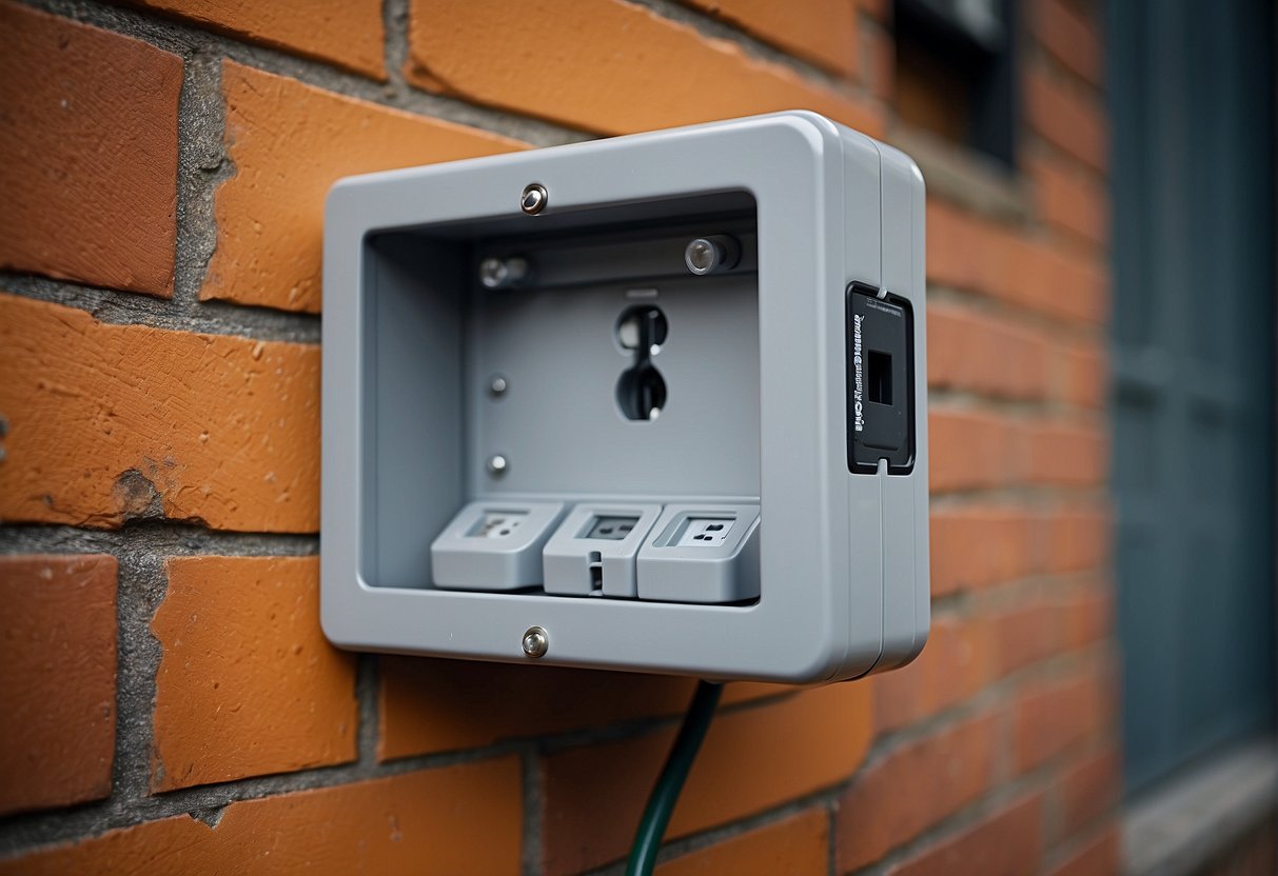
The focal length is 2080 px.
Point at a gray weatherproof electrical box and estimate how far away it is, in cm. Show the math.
Location: (633, 403)
Edges: (326, 430), (924, 383)
Size in the image = √((924 − 326)² + (430 − 383)²) = 600 px
Physical size ≈ 25.0 cm
Distance = focal length × physical size / size in the image = 2080 × 25.0 / 600 = 86.7 cm
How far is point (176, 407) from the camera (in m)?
0.844
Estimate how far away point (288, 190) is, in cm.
89.4
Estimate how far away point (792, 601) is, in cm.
79.1
